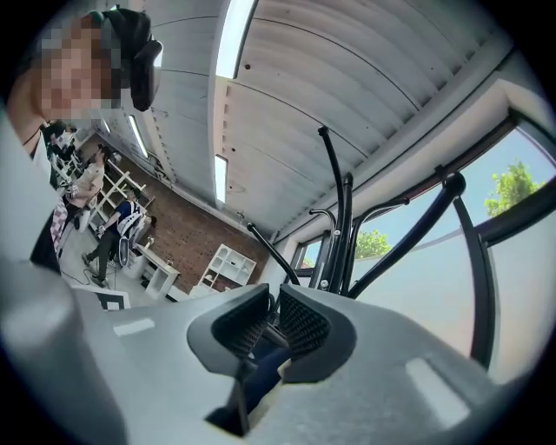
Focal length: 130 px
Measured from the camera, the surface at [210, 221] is 3.40 m away.
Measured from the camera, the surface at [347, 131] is 1.08 m away.
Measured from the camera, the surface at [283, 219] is 2.92 m away.
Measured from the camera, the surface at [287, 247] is 2.76 m away.
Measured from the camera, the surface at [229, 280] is 2.93 m away.
